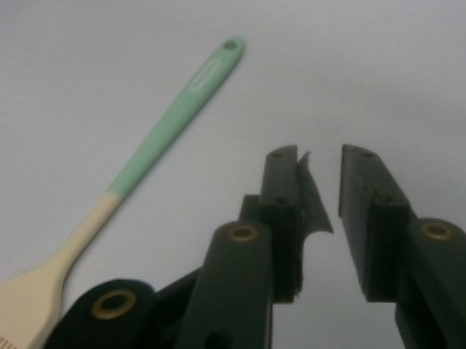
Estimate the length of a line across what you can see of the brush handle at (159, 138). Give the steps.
Real span ≈ 15.0 cm
Endpoints: (60, 265), (239, 38)
Span in the image = √((239 - 60)² + (265 - 38)²) = 289 px
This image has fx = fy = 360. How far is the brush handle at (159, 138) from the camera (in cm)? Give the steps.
Distance from the camera = focal length × real span / span in the image = 360 × 15.0 / 289 = 18.7 cm
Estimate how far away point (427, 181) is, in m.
0.173
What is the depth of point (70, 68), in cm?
21.9
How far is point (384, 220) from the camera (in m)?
0.076
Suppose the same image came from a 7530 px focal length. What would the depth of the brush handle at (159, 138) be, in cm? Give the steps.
Distance from the camera = focal length × real span / span in the image = 7530 × 15.0 / 289 = 390.8 cm
